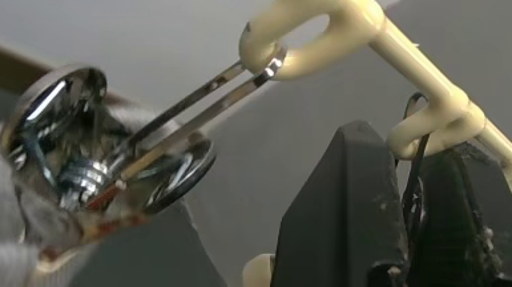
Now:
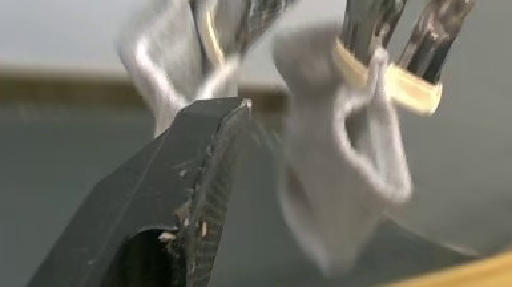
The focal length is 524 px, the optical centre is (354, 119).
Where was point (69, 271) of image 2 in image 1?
on the gripper
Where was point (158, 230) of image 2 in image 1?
on the gripper
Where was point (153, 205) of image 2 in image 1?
on the gripper
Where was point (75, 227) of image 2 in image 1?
on the gripper
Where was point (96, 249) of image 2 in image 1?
on the gripper
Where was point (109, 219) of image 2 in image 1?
on the gripper
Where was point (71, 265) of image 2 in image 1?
on the gripper
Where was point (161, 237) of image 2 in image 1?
on the gripper
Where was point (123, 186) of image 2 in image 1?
on the gripper
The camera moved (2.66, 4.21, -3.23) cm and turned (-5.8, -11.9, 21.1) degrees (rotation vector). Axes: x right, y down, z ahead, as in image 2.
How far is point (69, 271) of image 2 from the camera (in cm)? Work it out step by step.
Same point in image 1: it moves with the camera, so can't triangulate
Depth ≈ 5.8 cm
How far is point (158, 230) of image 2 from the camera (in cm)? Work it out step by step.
Same point in image 1: it moves with the camera, so can't triangulate
Depth ≈ 6.3 cm
